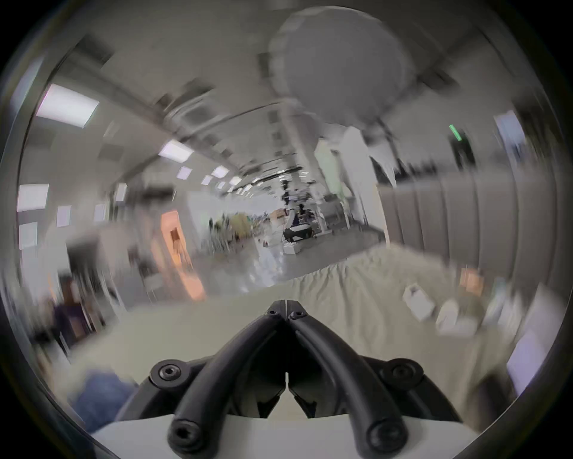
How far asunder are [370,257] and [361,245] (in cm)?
165.7

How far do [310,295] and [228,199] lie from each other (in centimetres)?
585.4

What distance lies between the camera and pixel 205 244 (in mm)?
6220

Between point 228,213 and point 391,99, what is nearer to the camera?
point 391,99

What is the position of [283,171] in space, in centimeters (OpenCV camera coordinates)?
(-11.2, -200.1, 563.8)

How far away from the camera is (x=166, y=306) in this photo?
0.88 meters

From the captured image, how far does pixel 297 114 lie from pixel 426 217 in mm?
6288

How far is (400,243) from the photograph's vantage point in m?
0.79

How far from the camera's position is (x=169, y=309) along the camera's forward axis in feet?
2.68

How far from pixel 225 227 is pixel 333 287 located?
592.2cm

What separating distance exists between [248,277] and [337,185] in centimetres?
270.4

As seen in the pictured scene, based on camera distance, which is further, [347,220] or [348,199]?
[347,220]

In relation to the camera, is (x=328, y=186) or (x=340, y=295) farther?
(x=328, y=186)

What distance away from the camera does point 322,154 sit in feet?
12.36

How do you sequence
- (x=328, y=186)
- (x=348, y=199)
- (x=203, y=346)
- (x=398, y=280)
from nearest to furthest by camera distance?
1. (x=203, y=346)
2. (x=398, y=280)
3. (x=348, y=199)
4. (x=328, y=186)

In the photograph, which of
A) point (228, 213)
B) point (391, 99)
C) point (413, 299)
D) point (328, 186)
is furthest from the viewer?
point (228, 213)

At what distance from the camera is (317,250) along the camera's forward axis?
2846 millimetres

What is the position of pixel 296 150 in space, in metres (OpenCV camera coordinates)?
(0.325, -2.786, 5.507)

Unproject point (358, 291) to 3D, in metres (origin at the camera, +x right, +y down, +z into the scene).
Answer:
(0.285, 0.244, 0.606)

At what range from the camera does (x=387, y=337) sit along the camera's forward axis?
345 mm

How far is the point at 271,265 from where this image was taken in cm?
275.5

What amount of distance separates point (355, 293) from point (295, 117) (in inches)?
250.49

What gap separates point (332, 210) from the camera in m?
5.17
